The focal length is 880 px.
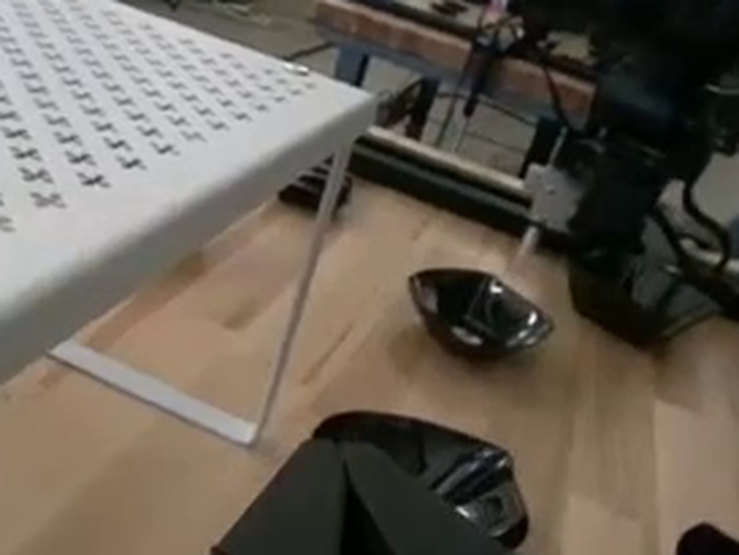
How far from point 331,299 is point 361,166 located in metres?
0.267

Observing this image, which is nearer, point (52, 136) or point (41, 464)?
point (52, 136)

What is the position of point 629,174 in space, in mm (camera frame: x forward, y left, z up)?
(708, -197, 78)

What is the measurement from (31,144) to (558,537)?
0.301 m

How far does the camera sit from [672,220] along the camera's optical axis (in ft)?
2.552

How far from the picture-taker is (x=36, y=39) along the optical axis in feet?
0.881

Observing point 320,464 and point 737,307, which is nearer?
point 320,464

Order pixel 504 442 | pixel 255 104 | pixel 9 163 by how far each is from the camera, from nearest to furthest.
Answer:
pixel 9 163 < pixel 255 104 < pixel 504 442

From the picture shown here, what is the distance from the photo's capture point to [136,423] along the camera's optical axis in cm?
35.0

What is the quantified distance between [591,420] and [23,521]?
335 millimetres

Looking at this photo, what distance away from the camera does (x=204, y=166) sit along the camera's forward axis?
0.688 feet

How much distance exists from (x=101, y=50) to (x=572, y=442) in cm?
32.6

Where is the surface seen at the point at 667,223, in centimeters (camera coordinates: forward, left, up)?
(74.8, -23.9, 4.2)

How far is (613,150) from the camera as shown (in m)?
0.712

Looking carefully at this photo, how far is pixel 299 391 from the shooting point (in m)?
0.436

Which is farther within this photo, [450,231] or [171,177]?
[450,231]

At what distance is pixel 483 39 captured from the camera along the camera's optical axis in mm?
1842

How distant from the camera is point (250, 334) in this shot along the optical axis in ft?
1.517

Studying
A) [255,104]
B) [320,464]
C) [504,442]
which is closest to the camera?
[320,464]

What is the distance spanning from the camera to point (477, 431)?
46.2 cm

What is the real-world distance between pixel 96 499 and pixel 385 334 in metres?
0.256

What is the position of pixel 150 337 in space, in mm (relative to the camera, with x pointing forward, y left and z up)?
(424, 109, -30)
